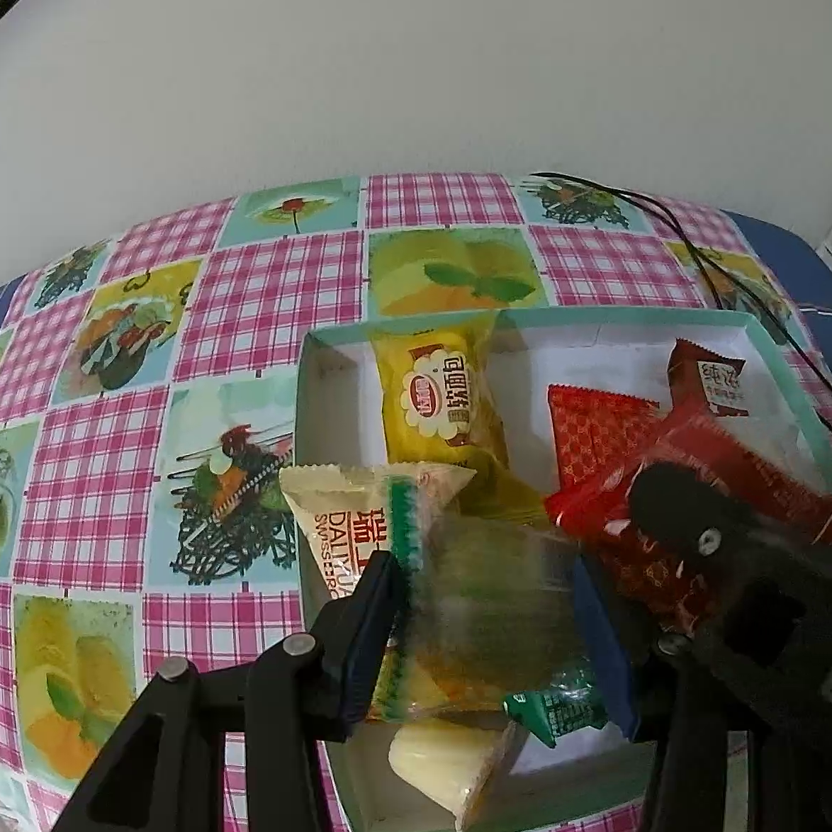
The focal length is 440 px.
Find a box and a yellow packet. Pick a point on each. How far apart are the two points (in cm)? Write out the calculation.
Box: pixel (615, 349), depth ≈ 25.1 cm
Yellow packet: pixel (438, 413), depth ≈ 16.4 cm
Gap across the image ≈ 10.9 cm
Depth gap = 25.1 - 16.4 = 8.7 cm
Straight-line distance = sqrt(gap across the image^2 + depth gap^2) = sqrt(10.9^2 + 8.7^2) = 13.9 cm
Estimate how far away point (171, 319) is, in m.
0.23
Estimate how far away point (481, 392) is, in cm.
17.8
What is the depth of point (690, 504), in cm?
8.8
